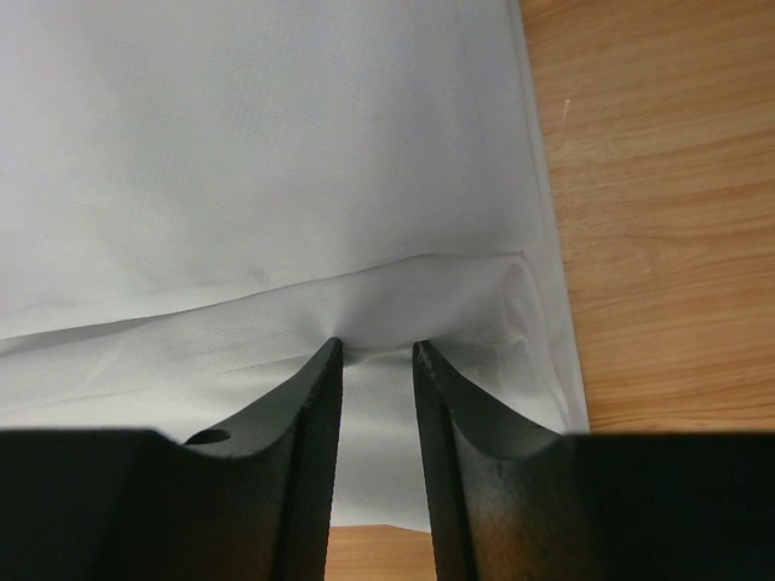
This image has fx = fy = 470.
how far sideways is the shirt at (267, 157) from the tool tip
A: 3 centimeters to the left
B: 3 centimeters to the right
A

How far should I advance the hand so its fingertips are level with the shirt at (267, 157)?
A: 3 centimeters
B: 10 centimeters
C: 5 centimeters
A

